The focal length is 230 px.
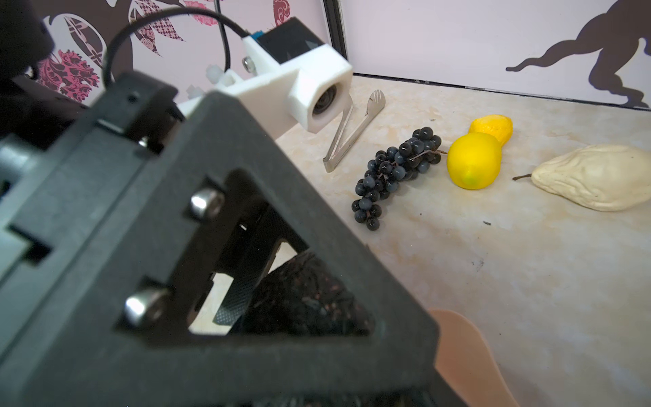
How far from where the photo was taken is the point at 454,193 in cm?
32.6

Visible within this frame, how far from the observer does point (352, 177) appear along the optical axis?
1.344 feet

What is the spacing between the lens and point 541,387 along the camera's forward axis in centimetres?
18.2

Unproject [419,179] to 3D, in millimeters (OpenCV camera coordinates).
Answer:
(165, -21, 363)

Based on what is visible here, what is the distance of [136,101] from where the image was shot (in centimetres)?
6.6

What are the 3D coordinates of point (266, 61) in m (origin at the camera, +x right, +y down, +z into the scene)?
(-0.023, -0.057, 0.105)

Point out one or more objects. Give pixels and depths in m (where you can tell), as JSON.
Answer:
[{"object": "dark bumpy avocado", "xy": [302, 299]}, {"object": "lemon", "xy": [473, 160], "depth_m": 0.286}, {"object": "cream pear", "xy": [595, 180]}]

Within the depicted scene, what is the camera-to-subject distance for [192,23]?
50.3cm

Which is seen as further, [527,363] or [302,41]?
[527,363]

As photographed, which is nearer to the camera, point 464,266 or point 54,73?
point 464,266

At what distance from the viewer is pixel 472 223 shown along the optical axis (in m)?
0.289

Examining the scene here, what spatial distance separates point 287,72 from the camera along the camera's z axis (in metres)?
0.103

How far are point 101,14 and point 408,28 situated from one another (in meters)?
0.642

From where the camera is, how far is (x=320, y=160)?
47.1 centimetres

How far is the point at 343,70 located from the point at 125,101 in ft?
0.292

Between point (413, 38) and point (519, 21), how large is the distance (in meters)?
0.210

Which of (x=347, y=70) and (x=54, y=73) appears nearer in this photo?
(x=347, y=70)

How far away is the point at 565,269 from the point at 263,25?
0.712 metres
